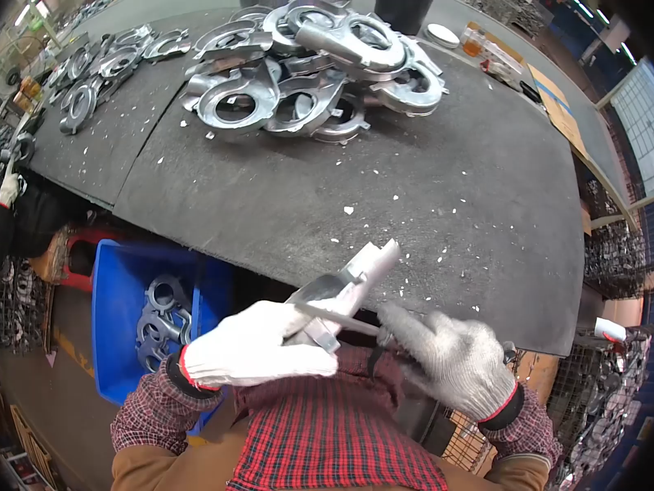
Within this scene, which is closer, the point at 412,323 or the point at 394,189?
the point at 412,323

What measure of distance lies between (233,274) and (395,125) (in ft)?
1.839

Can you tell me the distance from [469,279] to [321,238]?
0.947 feet

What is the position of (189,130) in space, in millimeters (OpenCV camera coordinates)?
(-290, -248, 440)

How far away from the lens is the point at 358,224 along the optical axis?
424mm

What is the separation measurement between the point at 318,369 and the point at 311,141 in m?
0.394

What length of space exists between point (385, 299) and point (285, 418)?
242 mm

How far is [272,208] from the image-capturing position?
41.7cm

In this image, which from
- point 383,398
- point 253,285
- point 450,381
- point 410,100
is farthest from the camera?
point 253,285

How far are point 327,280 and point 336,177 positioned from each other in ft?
0.625

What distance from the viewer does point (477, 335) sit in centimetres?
21.1

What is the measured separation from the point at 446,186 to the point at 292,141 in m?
0.314

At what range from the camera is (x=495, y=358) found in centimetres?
20.0

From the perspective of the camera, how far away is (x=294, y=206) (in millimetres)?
419

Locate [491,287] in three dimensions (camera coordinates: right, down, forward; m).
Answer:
(0.333, 0.084, 0.423)

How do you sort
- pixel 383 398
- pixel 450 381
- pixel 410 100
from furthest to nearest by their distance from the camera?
pixel 383 398
pixel 410 100
pixel 450 381

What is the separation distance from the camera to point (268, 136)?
1.467ft

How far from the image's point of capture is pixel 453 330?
0.223m

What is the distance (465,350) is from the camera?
200 millimetres

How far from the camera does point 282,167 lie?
434mm

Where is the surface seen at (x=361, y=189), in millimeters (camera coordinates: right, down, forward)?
(62, -98, 436)

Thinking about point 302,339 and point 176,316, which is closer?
point 302,339

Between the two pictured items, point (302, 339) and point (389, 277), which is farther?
point (389, 277)
